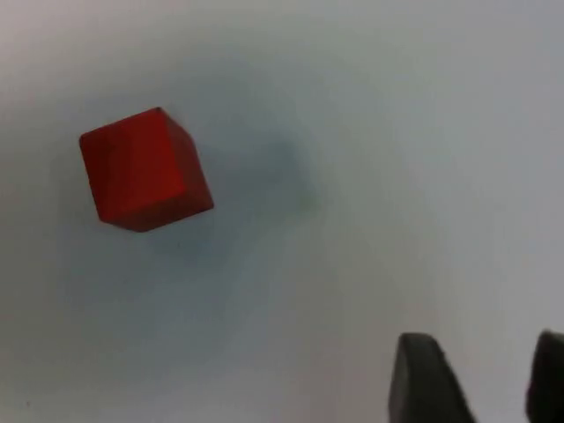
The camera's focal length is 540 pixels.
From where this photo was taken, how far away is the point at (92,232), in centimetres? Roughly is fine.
34 cm.
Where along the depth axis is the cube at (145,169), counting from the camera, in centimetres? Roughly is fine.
28 cm.
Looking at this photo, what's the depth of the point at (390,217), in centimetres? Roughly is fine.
31 cm.
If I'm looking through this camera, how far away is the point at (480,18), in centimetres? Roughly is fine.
32 cm.
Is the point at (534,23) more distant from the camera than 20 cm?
Yes.
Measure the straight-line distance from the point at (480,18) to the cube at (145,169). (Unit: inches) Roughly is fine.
9 in.
